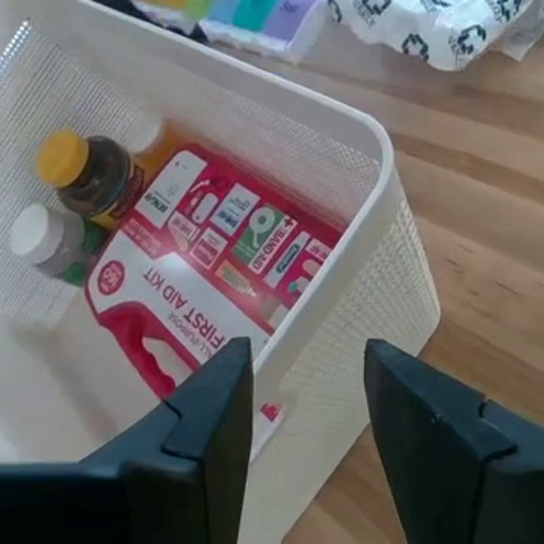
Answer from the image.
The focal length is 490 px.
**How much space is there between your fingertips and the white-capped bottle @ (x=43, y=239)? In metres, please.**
That's about 0.370 m.

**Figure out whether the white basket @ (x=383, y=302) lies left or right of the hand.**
Right for the white basket @ (x=383, y=302).

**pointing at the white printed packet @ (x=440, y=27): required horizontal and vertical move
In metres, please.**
Shift it 0.105 m right and 0.096 m up.

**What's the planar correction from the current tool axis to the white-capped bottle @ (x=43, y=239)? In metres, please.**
The gripper should go 0.203 m left and 0.063 m down.

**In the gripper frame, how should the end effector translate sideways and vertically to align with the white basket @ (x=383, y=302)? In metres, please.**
In gripper coordinates, pointing the fingers straight at the white basket @ (x=383, y=302) calls for a shift of 0.041 m right and 0.035 m down.

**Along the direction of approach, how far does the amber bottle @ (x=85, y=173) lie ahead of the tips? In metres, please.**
Looks like 0.319 m.

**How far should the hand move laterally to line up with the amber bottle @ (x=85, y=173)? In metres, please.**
I'd say 0.166 m left.

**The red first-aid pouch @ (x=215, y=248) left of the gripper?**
yes

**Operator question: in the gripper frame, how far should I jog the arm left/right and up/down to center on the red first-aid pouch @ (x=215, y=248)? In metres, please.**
The alignment correction needed for the red first-aid pouch @ (x=215, y=248) in the gripper's own frame is 0.050 m left and 0.052 m down.

